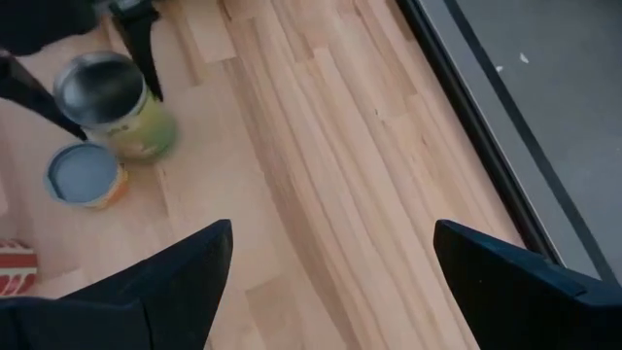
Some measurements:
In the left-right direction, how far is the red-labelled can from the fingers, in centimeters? 27.7 to the left
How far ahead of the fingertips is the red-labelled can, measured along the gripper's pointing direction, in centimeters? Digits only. 14.7
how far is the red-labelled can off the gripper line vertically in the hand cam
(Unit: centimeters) 11.3 down
